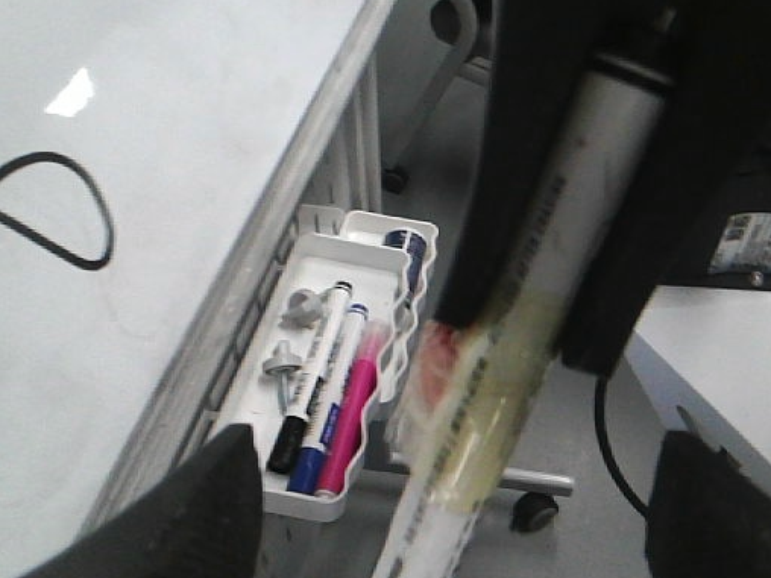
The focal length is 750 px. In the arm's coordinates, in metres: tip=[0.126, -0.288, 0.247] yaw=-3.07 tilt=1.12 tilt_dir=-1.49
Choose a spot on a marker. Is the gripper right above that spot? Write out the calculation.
Marker: at (468, 481)
Spot straight below the gripper: (454, 574)
Error right in the picture ≈ 0.002 m
Error up in the picture ≈ 0.011 m
Picture right, in the arm's axes = (cos(yaw), sin(yaw)) = (cos(-3.07), sin(-3.07)) = (-0.997, -0.072)
Picture up, in the arm's axes = (-sin(yaw), cos(yaw)) = (0.072, -0.997)
Move = error right · picture right + error up · picture up = 0.002 · (-0.997, -0.072) + 0.011 · (0.072, -0.997) = (-0.001, -0.011) m
New position = tip + move = (0.126, -0.288) + (-0.001, -0.011) = (0.125, -0.299) m
Distance to move = √((-0.001)² + (-0.011)²) = 0.011 m
Lined up (within 0.02 m)? 0.011 < 0.02, so yes
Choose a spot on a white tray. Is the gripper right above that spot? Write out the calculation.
White tray: at (320, 505)
Spot straight below the gripper: (454, 574)
Error right in the picture ≈ -0.071 m
Error up in the picture ≈ 0.133 m
Picture right, in the arm's axes = (cos(yaw), sin(yaw)) = (cos(-3.07), sin(-3.07)) = (-0.997, -0.072)
Picture up, in the arm's axes = (-sin(yaw), cos(yaw)) = (0.072, -0.997)
Move = error right · picture right + error up · picture up = -0.071 · (-0.997, -0.072) + 0.133 · (0.072, -0.997) = (0.080, -0.127) m
New position = tip + move = (0.126, -0.288) + (0.080, -0.127) = (0.206, -0.415) m
Distance to move = √(0.080² + (-0.127)²) = 0.150 m
Lined up (within 0.02 m)? 0.150 ≥ 0.02, so no
